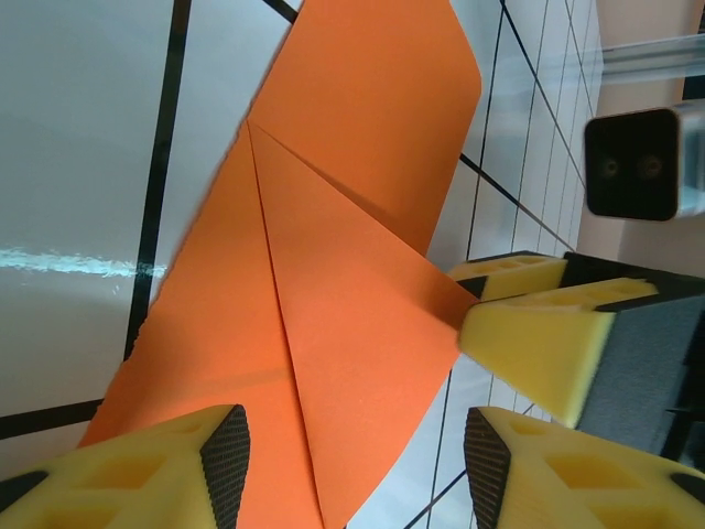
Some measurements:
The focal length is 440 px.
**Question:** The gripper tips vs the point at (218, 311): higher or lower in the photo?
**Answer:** The gripper tips are lower in the photo.

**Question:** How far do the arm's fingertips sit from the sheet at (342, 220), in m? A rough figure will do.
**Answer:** The gap from the gripper tips to the sheet at (342, 220) is around 0.06 meters.

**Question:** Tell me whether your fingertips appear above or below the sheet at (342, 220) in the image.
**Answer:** The fingertips appear below the sheet at (342, 220) in the image.

